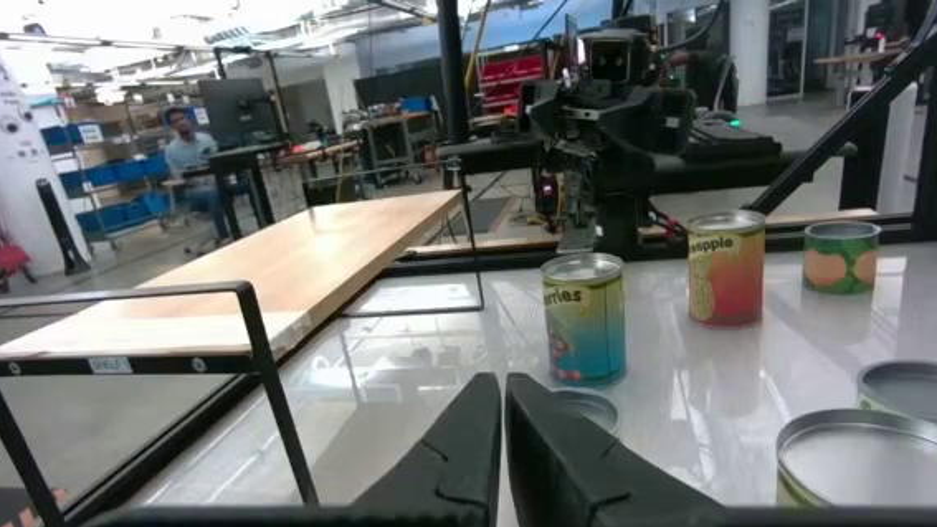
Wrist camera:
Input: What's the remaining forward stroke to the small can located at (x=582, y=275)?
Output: 305 millimeters
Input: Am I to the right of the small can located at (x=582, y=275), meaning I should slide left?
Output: nope
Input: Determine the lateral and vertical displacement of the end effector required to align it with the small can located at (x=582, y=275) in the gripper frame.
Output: 90 millimeters to the right and 67 millimeters down
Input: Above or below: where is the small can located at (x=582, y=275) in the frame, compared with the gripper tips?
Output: above
